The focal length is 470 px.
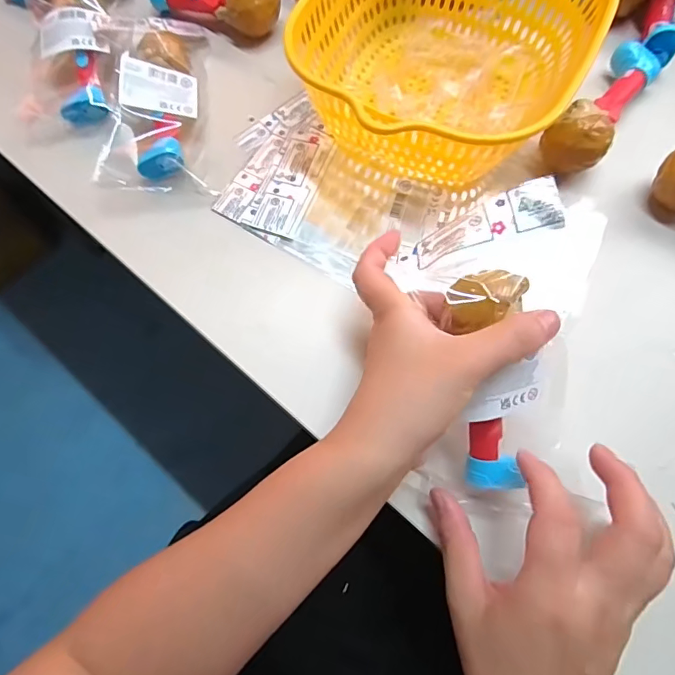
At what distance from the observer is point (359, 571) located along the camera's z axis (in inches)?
16.33

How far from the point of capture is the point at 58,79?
1.401ft

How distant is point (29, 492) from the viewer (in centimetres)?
119.0

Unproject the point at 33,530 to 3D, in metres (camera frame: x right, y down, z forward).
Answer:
(-0.816, 0.518, 1.165)

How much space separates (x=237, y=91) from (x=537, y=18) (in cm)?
24.9

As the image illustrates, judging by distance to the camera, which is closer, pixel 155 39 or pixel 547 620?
pixel 547 620

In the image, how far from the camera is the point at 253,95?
42.3 cm

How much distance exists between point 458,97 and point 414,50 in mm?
62

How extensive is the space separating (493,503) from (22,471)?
1334 mm

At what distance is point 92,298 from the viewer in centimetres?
120.7

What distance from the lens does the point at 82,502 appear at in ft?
4.005

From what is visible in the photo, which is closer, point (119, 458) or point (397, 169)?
point (397, 169)

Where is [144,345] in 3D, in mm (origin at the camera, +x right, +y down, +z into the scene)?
(-531, 24, 1244)

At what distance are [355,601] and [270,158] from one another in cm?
39.1

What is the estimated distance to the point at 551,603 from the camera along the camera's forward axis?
21.8 cm

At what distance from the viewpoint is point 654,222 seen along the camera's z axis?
15.11 inches

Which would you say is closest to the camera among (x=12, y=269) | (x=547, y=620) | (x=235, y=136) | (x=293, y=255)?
(x=547, y=620)

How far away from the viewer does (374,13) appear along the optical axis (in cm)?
42.3

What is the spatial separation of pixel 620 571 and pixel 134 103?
43.9cm

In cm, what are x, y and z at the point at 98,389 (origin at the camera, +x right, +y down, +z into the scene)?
(-66.1, 14.6, 123.7)

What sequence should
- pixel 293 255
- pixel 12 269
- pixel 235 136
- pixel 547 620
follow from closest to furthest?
pixel 547 620 < pixel 293 255 < pixel 235 136 < pixel 12 269

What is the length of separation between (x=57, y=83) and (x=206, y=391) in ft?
3.099

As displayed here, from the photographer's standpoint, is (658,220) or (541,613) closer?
(541,613)
